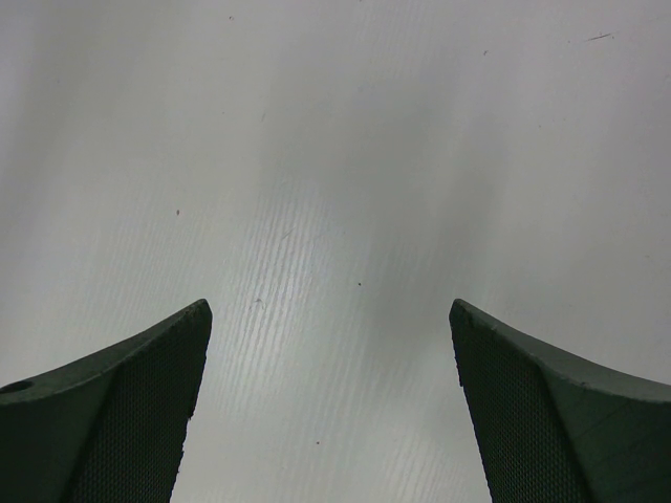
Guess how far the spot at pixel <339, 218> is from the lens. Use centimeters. The spot at pixel <339, 218> sits 25.8 cm from the camera.
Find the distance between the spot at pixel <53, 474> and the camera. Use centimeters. Looking through the camera, the spot at pixel <53, 474> is about 6.6 cm away.
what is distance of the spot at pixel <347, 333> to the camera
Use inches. The spot at pixel <347, 333> lies at roughly 10.1 in from the camera.
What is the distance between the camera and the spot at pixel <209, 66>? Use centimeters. The z-distance from the camera to the spot at pixel <209, 66> is 27.7 cm.
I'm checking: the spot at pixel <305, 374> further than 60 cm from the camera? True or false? False
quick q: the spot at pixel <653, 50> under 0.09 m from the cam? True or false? False
